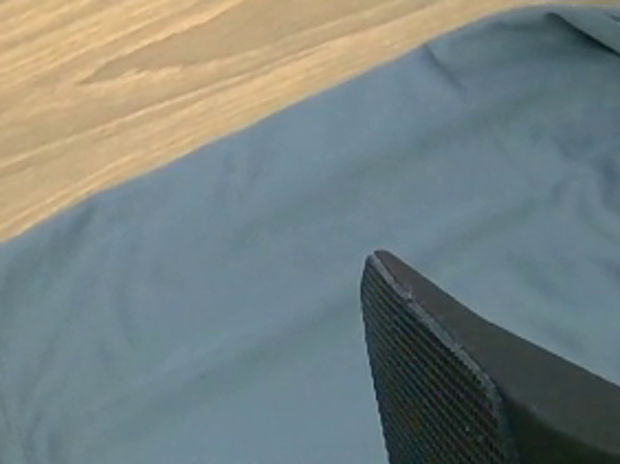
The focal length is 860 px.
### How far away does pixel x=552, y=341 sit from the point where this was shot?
0.364 meters

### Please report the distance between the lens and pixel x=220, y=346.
0.369 meters

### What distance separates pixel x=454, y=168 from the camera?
0.395 meters

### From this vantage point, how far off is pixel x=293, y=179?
0.396 meters

